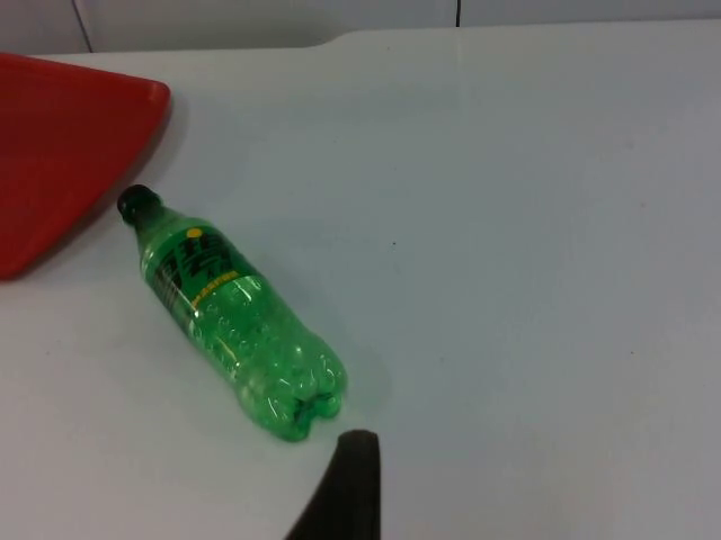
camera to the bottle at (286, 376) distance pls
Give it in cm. 40.8 cm.
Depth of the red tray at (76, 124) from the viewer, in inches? 25.0 in.
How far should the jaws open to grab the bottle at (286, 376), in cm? 6.1 cm.
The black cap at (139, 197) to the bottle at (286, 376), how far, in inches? 8.1 in.
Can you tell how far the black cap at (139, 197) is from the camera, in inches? 20.5 in.
